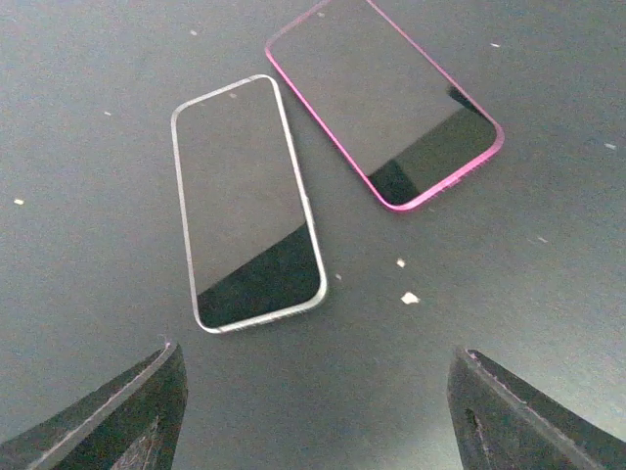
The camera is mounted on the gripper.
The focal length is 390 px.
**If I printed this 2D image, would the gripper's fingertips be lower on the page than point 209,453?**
No.

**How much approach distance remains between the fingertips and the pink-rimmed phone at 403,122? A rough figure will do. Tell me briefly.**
It's 142mm.

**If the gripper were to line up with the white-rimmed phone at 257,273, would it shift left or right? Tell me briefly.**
Left, judging by the image.

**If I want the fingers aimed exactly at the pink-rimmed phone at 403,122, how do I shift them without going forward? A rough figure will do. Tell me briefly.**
Roughly 46mm right and 38mm up.

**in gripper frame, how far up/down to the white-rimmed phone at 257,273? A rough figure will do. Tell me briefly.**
Move 33mm down.

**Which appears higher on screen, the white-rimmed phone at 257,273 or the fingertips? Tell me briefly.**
In the frame, the white-rimmed phone at 257,273 appears higher than the fingertips.

